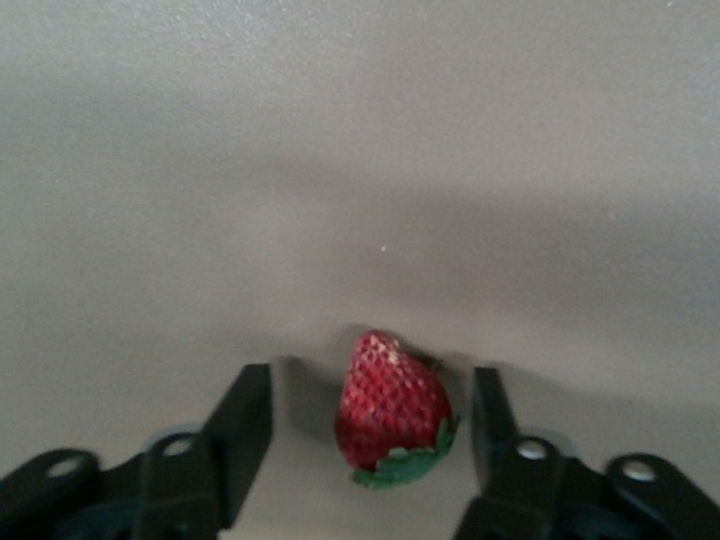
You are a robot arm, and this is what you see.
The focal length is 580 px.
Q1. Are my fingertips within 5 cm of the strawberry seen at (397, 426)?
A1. yes

